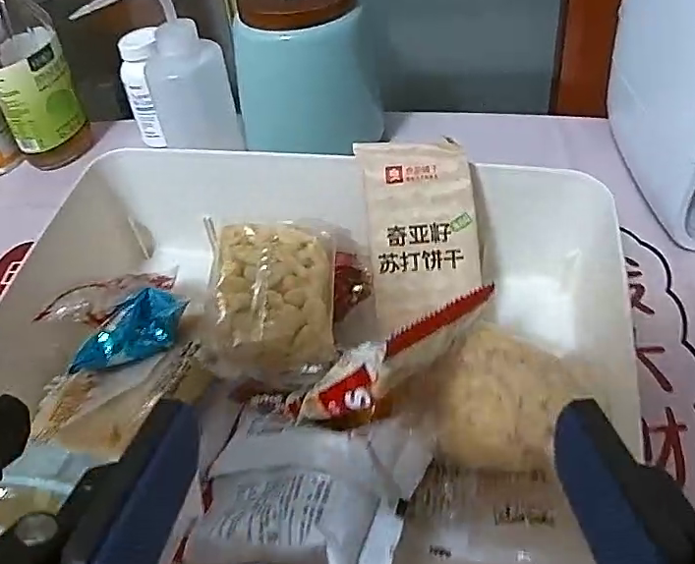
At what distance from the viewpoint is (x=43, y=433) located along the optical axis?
0.917 feet

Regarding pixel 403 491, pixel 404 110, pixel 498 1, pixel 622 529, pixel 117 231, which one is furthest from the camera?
pixel 404 110

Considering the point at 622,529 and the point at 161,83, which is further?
the point at 161,83

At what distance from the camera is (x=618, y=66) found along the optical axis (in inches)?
15.24

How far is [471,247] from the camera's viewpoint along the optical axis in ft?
1.027

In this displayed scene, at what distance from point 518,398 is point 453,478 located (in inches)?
1.77

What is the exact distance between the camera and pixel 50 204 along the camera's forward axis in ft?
1.564

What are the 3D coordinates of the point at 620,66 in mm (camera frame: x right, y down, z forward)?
(197, -155, 383)

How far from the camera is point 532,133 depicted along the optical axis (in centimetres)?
47.3

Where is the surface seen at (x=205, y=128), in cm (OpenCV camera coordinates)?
(-10.9, -11.6, 44.0)

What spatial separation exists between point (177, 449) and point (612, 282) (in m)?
0.227

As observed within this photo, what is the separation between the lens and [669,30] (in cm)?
29.5

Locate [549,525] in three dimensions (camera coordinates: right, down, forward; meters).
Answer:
(0.088, 0.110, 0.243)

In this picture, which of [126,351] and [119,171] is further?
[119,171]

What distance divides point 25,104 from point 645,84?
0.488 m

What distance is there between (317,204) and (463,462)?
0.179m

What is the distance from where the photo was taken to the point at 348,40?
0.391m

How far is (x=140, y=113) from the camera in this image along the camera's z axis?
482mm

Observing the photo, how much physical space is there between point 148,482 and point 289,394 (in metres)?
0.184

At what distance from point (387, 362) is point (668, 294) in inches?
9.41

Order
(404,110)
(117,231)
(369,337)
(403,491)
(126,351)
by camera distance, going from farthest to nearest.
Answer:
1. (404,110)
2. (117,231)
3. (369,337)
4. (126,351)
5. (403,491)

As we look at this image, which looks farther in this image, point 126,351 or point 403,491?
point 126,351

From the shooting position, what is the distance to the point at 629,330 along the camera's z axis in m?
0.234
